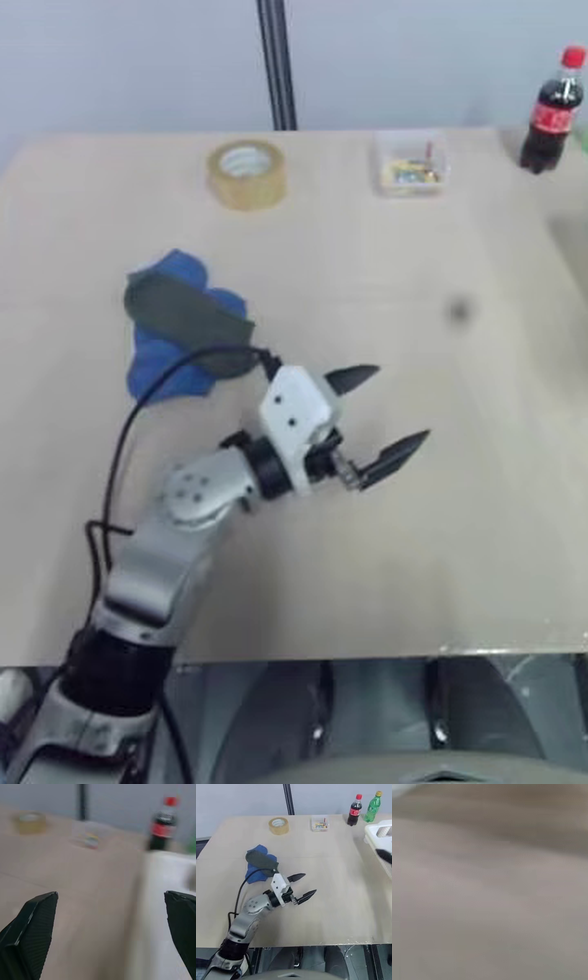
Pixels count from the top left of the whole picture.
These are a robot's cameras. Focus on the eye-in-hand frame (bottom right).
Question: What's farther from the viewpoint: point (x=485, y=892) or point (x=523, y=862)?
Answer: point (x=523, y=862)

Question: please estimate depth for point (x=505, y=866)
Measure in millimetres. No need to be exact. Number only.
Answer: 306

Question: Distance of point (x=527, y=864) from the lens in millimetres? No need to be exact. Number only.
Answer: 310

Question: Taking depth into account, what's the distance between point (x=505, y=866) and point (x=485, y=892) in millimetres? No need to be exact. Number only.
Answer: 49

